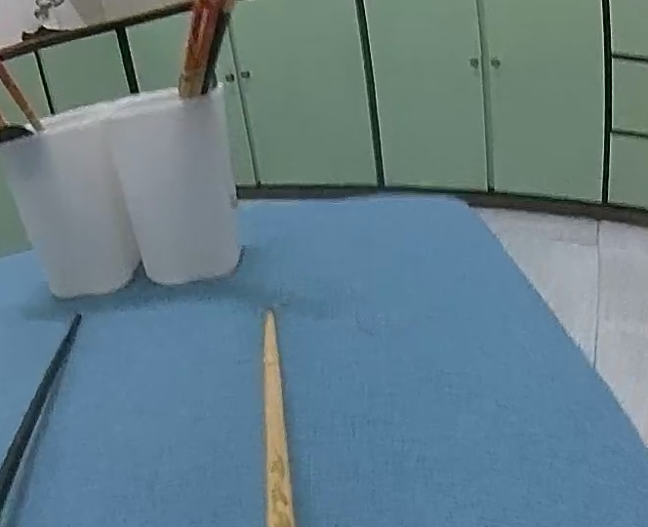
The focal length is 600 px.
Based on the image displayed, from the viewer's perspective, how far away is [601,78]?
1564mm

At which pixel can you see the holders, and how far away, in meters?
(138,203), 0.371 meters

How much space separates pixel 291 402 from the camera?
26.0 centimetres

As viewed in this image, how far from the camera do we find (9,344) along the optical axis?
1.152 feet

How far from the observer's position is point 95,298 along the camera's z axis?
39.4 cm

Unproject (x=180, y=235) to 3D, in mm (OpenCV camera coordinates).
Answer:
(-91, -20, 379)

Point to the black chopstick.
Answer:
(25, 437)

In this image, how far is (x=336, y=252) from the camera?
1.333 ft

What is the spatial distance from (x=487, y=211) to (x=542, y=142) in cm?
28.8

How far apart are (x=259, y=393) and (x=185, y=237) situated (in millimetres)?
149

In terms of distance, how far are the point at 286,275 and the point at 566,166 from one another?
1.582m

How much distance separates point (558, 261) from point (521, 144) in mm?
436

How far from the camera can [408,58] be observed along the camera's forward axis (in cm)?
178.1

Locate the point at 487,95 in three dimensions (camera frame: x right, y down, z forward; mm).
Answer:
(490, -528, 1736)

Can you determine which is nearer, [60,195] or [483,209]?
[60,195]

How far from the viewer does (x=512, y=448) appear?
0.217 m

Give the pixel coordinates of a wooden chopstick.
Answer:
(279,466)

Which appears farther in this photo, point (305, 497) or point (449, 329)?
point (449, 329)

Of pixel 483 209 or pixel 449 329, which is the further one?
pixel 483 209

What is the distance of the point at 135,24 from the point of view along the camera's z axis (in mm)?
2078
